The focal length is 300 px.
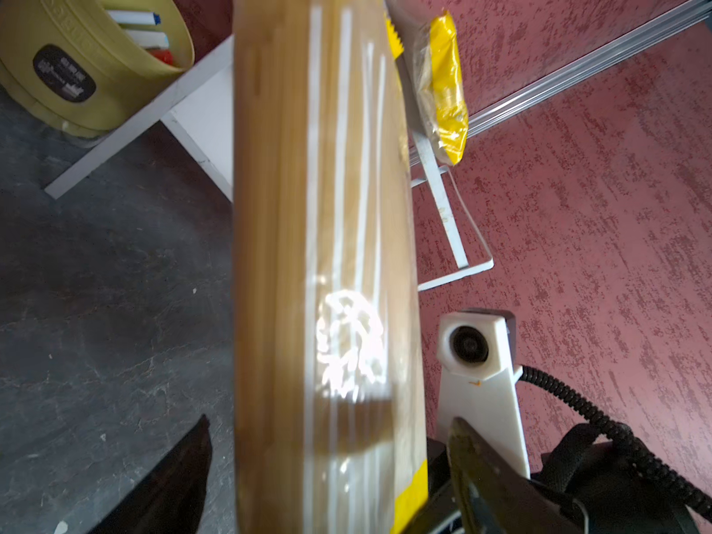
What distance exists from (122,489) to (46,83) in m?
0.335

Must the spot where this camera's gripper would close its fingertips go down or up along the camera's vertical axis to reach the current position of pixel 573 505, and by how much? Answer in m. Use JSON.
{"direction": "down", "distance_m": 0.053}

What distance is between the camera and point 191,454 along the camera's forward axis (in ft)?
0.252

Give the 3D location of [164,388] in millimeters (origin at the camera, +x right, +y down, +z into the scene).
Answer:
(-212, 125, 314)

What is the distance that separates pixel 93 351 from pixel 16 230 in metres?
0.117

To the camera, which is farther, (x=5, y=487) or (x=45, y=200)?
(x=45, y=200)

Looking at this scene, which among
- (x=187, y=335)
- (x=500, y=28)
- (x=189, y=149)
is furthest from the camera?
(x=500, y=28)

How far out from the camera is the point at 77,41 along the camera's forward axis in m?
0.213

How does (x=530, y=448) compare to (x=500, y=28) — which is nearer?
(x=500, y=28)

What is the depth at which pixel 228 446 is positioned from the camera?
369mm

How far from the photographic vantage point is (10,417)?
199 mm

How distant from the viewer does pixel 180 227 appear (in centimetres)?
40.5

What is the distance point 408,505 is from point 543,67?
86.9 centimetres

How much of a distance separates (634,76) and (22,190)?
1063 millimetres

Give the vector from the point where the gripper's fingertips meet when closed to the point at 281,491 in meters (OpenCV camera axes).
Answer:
(-0.006, -0.008, -0.033)

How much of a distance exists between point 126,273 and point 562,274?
0.802m

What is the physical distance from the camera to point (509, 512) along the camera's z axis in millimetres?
67

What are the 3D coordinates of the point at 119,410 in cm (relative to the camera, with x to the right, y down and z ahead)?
(-22.5, 12.7, 26.7)

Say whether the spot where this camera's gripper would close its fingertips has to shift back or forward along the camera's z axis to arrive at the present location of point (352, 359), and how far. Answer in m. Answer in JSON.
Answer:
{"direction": "back", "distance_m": 0.028}

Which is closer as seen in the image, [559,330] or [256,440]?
[256,440]

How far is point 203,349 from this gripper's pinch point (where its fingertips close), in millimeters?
346

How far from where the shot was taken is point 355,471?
0.069 m

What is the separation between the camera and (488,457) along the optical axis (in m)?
0.079

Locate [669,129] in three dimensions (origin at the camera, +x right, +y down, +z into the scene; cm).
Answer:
(63.7, -26.4, 67.4)

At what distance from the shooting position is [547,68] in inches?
27.95

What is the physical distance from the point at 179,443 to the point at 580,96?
0.957 meters

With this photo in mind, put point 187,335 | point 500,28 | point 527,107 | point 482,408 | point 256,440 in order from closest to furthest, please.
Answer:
1. point 256,440
2. point 482,408
3. point 187,335
4. point 500,28
5. point 527,107
